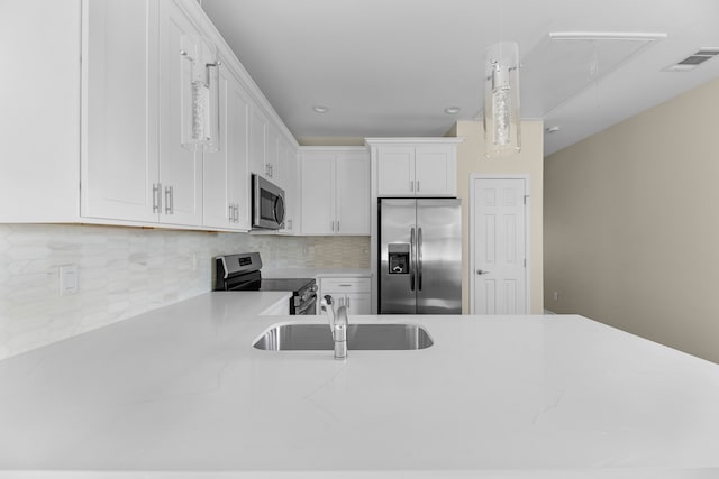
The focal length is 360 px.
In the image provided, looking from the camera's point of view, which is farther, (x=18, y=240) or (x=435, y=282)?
(x=435, y=282)

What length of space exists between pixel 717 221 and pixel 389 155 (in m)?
3.01

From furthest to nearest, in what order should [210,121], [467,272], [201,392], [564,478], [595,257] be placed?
[595,257] > [467,272] > [210,121] > [201,392] > [564,478]

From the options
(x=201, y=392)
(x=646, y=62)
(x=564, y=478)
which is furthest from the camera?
(x=646, y=62)

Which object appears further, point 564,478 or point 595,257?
point 595,257

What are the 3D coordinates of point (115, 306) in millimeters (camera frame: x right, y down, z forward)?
(-1083, 299, 1575)

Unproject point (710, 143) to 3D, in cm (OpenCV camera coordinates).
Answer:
(314, -86, 318)

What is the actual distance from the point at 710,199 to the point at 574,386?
11.7 feet

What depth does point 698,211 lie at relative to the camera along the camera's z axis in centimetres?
329

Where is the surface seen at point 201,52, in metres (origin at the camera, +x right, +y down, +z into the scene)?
(-0.47, -0.55, 1.05)

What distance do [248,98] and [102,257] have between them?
1.48 m

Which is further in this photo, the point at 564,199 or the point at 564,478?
the point at 564,199

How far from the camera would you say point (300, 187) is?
423 cm

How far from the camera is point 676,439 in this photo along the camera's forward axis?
652 millimetres

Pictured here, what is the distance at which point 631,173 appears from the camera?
4098 millimetres

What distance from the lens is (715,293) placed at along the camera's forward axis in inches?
124

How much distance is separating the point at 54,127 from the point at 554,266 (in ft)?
20.5

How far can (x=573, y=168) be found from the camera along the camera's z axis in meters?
5.21

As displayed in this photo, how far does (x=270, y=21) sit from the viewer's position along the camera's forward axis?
7.19 feet

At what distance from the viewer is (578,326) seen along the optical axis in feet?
4.83

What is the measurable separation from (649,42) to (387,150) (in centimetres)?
224

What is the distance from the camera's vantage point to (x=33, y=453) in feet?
2.01

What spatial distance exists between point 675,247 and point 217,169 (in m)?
4.25
